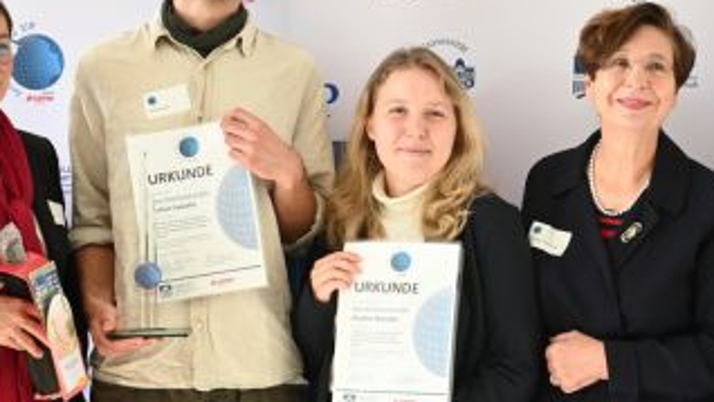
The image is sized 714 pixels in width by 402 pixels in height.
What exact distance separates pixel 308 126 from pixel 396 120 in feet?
1.12

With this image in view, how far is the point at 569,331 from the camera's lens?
2672 millimetres

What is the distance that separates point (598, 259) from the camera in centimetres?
265

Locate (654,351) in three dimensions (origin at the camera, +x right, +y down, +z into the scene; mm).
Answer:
(665, 336, 2575)

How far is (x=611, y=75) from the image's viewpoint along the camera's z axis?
2.71 m

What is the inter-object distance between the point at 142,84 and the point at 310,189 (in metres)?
0.48

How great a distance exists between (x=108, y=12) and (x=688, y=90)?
171 cm

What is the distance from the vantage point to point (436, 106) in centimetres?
268

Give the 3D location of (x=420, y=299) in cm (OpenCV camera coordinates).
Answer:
(14, 22, 255)

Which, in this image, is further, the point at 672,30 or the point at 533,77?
the point at 533,77

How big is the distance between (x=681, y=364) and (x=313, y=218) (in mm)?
930

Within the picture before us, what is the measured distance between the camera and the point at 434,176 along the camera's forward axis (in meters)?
2.69

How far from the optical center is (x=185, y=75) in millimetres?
2812

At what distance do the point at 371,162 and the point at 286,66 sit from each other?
33cm

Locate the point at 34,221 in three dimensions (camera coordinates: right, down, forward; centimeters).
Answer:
(-73, 5, 262)

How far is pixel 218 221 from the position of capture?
2690 millimetres

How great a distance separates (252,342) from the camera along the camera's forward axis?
2.73 meters

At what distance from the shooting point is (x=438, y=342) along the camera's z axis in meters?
2.53

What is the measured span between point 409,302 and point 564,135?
3.44 ft

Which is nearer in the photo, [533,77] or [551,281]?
[551,281]

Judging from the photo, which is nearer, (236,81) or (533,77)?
(236,81)
